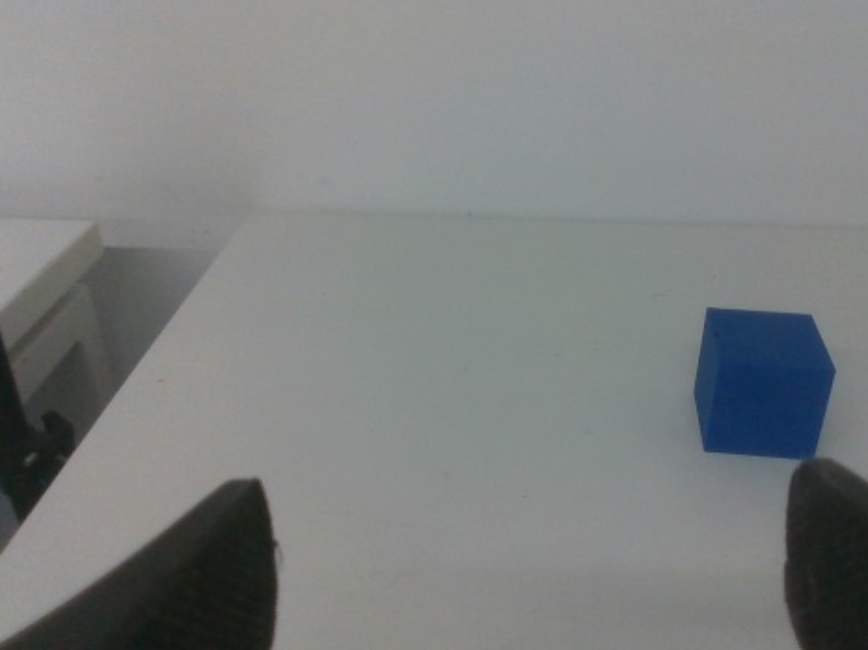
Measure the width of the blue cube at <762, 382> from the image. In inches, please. Roughly 2.5 in
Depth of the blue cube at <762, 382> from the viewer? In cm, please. Roughly 36.7 cm
